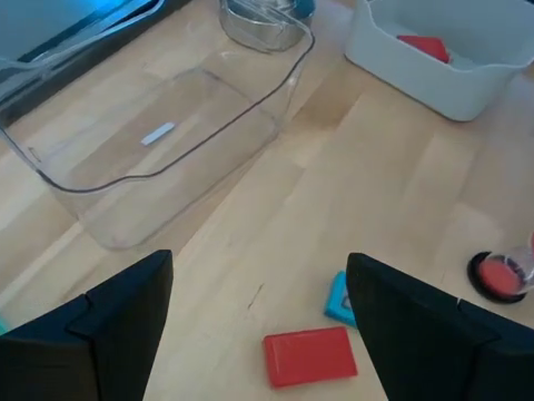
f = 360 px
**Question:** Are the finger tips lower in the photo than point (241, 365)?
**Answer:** no

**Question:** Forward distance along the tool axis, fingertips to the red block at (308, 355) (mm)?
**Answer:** 108

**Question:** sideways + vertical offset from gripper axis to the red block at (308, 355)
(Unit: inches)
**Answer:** 1.9 right, 5.3 down

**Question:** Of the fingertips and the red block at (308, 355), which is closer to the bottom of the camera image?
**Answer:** the red block at (308, 355)

